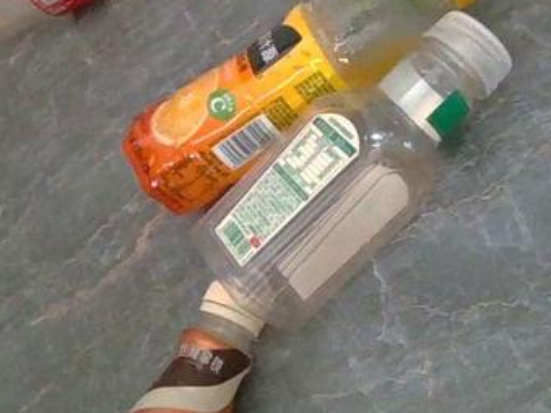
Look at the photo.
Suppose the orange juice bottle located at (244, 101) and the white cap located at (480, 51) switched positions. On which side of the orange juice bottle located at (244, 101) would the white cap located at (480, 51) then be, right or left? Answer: left
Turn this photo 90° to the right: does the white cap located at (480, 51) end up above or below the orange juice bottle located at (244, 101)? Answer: below
